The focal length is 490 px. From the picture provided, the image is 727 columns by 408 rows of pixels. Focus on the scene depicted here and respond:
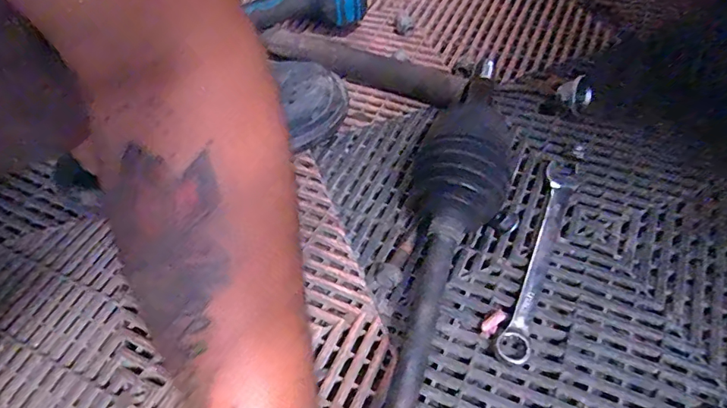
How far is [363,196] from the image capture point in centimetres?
47.5

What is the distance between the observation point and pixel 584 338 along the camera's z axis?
371mm

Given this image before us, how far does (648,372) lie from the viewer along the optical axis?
0.350 metres

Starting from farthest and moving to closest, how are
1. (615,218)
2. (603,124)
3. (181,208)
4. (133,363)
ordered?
(603,124) > (615,218) > (133,363) > (181,208)

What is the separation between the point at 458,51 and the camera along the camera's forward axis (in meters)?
0.583

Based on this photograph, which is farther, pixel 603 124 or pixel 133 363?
pixel 603 124

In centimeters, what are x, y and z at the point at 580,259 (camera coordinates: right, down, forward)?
(18.1, 4.7, 40.9)

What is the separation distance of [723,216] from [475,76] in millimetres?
255

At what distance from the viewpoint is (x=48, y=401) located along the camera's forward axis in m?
0.378

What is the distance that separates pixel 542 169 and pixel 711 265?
0.156m

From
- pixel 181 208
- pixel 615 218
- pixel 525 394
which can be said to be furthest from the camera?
pixel 615 218

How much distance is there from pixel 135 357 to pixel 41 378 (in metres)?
0.077

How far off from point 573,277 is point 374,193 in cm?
19.1

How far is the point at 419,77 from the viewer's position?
541 millimetres

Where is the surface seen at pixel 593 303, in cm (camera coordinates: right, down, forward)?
(18.1, 7.9, 38.6)

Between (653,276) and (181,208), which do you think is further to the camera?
(653,276)

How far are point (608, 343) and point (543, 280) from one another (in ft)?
0.210

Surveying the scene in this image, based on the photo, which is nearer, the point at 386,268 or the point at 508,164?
the point at 386,268

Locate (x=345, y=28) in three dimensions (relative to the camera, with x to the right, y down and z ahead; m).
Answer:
(-0.022, -0.214, 0.597)

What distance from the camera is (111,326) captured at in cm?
40.8

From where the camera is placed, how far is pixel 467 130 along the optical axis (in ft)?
1.638

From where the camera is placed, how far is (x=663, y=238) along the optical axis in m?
0.417

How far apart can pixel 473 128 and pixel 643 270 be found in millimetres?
201
